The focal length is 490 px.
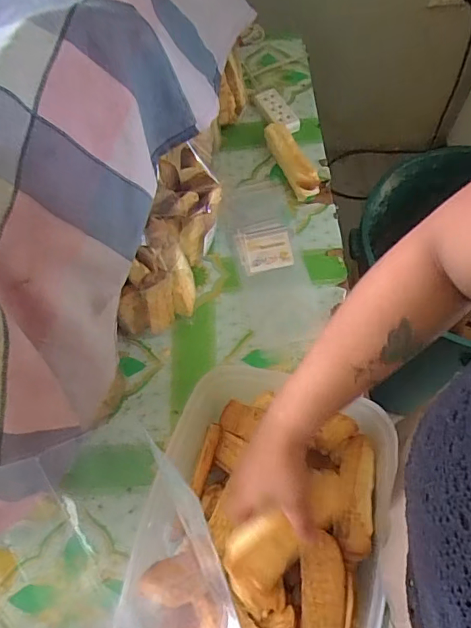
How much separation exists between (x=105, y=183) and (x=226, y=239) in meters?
0.317

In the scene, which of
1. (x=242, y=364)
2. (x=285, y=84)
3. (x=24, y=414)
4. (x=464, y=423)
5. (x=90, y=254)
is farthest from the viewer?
(x=285, y=84)

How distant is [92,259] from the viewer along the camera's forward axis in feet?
1.612

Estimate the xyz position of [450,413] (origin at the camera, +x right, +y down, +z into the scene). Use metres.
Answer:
(0.098, 0.045, 0.222)

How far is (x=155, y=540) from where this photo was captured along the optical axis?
1.822 feet

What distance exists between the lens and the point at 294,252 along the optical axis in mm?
768

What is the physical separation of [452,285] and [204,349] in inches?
17.24

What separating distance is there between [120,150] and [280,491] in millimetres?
365

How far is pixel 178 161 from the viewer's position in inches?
28.68

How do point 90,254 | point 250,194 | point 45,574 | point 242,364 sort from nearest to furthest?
1. point 90,254
2. point 45,574
3. point 242,364
4. point 250,194

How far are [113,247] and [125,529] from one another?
0.364m

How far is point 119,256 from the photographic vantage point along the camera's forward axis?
50.7cm

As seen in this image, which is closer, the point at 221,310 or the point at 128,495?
the point at 128,495

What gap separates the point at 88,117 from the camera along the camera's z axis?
0.472 metres

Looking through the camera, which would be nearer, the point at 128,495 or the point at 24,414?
the point at 24,414

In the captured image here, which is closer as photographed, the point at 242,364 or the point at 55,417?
the point at 55,417

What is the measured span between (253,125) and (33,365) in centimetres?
61.1

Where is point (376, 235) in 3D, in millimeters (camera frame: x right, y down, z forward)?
(300, -167, 1033)

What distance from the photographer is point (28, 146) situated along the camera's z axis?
1.402ft

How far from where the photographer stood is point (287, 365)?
0.696 m

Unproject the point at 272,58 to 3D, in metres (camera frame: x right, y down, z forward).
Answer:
(0.072, -0.495, 0.945)

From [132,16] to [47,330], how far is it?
12.37 inches

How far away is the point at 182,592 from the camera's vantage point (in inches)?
19.29
